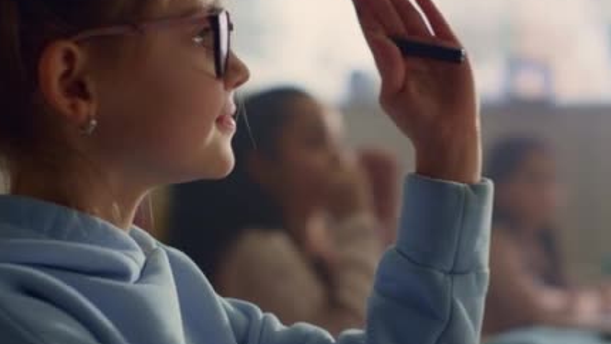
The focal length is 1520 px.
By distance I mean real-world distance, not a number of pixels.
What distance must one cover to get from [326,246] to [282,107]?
0.37m

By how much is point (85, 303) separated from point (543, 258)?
418cm

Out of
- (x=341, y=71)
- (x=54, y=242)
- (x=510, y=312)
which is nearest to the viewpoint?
(x=54, y=242)

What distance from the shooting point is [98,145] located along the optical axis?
1125mm

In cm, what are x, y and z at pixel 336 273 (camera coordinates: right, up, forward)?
(7, -24, 358)

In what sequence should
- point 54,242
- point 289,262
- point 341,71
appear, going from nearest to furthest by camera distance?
point 54,242 < point 289,262 < point 341,71

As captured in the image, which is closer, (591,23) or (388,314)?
(388,314)

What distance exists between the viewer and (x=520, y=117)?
5.94 meters

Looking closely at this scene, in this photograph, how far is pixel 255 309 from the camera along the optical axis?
1247mm

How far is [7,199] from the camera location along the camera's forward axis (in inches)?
42.2

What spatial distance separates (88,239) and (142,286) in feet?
0.17

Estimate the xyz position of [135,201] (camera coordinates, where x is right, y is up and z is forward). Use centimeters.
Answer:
(-13, -2, 115)

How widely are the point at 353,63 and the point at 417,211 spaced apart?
16.6ft

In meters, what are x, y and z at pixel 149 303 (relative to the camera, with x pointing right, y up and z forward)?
(-0.11, -0.09, 1.05)

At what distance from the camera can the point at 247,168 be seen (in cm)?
363

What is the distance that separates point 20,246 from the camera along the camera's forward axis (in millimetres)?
1021

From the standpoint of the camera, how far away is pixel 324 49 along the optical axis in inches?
245

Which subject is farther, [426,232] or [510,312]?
[510,312]

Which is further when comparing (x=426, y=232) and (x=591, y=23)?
(x=591, y=23)

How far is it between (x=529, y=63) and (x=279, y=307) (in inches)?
116

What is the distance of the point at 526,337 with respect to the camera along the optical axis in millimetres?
3694

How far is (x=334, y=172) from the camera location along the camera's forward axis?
3641 millimetres

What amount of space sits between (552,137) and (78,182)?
16.2 feet
